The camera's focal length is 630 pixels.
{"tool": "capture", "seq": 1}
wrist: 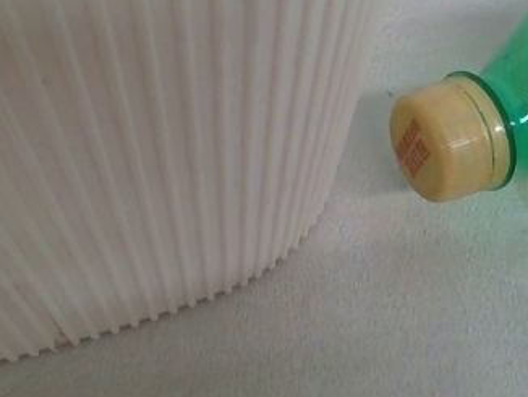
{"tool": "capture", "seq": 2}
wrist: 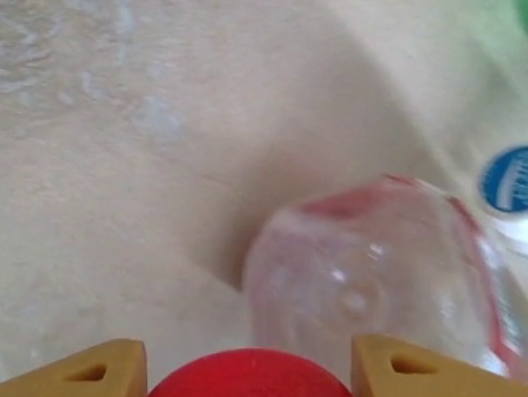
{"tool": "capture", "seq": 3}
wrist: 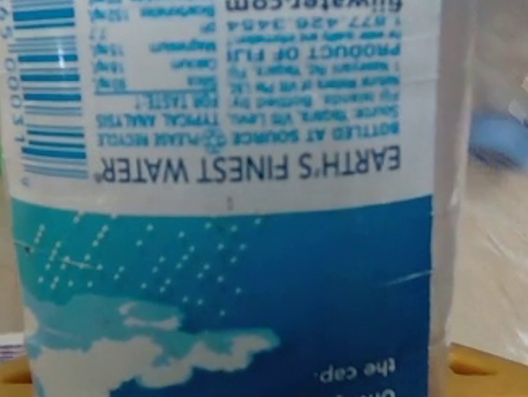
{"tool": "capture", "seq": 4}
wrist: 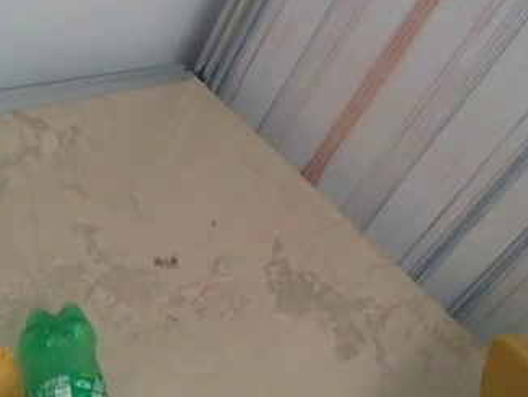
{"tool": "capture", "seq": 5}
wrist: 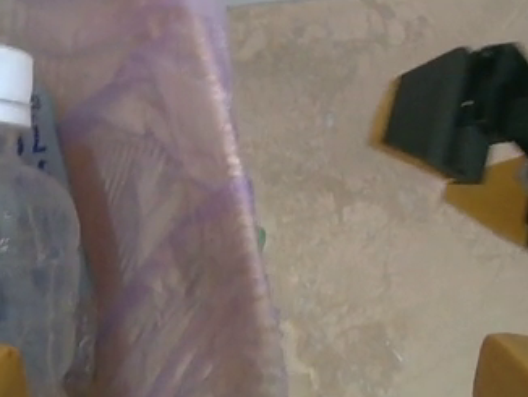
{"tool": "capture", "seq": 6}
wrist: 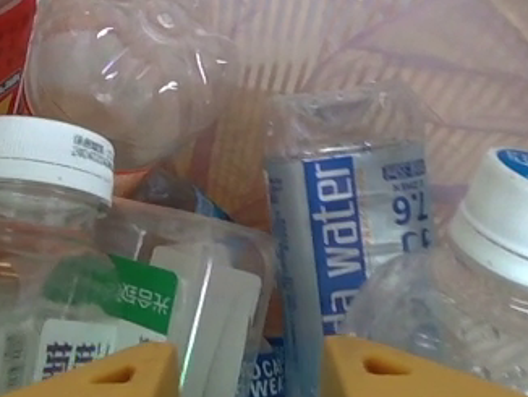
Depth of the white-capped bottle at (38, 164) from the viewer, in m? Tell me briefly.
It's 0.155 metres away.
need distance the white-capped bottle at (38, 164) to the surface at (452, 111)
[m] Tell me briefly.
I'd say 0.128 metres.
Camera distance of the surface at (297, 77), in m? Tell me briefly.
That's 0.241 metres.
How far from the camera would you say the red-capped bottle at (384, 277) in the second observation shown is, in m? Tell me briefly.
0.146 metres, roughly.
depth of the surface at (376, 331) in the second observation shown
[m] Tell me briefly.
0.143 metres or so.
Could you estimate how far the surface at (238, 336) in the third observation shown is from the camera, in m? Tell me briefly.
Around 0.054 metres.
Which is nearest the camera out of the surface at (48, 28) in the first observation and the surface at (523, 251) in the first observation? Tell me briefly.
The surface at (48, 28) in the first observation is the nearer one.
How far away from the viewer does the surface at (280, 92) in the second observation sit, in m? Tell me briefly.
Maybe 0.175 metres.
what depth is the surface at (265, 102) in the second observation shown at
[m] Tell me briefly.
0.173 metres or so.
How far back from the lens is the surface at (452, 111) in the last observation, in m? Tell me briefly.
It's 0.203 metres away.
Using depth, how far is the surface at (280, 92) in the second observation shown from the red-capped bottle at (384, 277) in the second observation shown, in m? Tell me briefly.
About 0.060 metres apart.
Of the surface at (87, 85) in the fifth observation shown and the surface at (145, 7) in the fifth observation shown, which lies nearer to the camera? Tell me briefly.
The surface at (145, 7) in the fifth observation shown, by the look of it.
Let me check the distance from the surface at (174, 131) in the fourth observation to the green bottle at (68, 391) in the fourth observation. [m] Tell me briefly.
My estimate is 0.470 metres.
